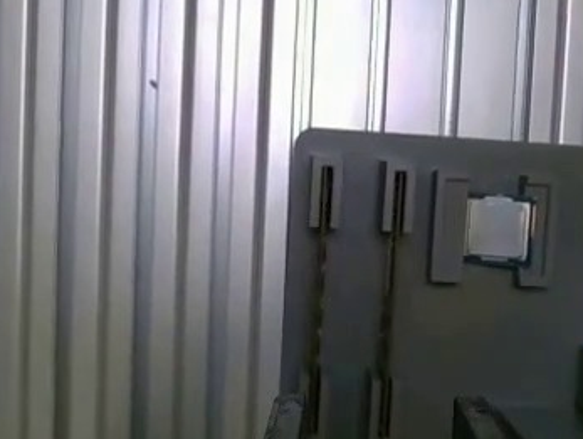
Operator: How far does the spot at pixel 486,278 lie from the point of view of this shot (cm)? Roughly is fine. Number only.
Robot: 35
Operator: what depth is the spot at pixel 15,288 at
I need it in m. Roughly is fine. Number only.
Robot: 0.35
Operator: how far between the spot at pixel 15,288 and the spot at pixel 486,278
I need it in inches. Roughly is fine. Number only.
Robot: 10
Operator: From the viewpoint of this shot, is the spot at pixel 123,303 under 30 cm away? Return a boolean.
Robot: false
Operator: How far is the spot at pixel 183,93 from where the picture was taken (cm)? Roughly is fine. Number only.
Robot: 35
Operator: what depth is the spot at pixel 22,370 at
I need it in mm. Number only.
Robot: 355
